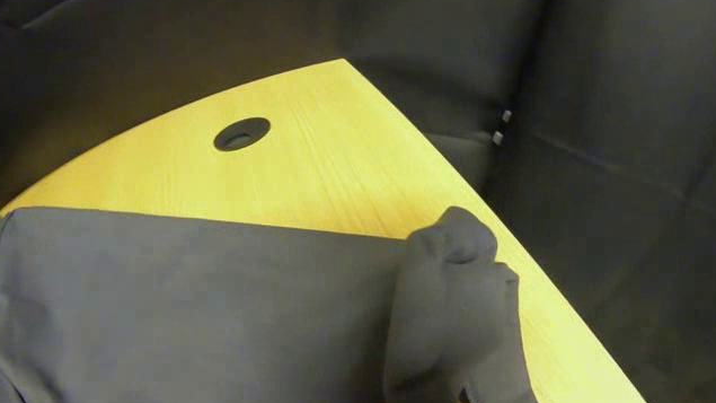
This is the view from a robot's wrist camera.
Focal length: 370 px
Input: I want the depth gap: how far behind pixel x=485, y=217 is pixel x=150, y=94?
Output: approximately 159 millimetres
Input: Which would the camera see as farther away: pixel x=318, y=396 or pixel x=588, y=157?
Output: pixel x=588, y=157
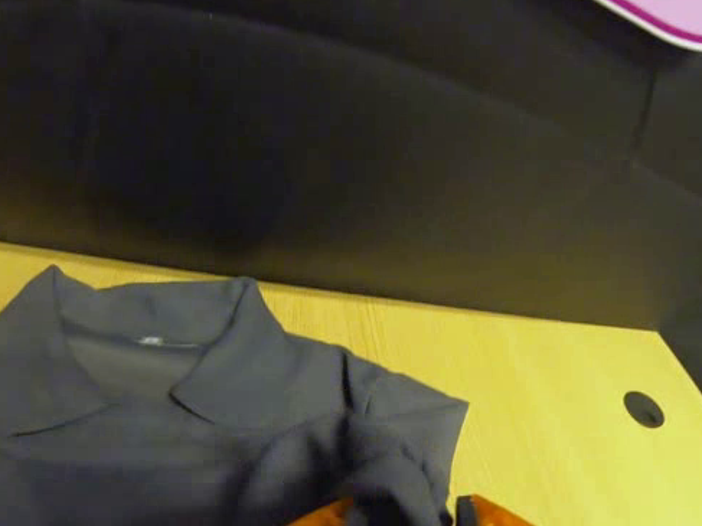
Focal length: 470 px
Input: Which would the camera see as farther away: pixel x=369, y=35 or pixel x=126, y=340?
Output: pixel x=126, y=340
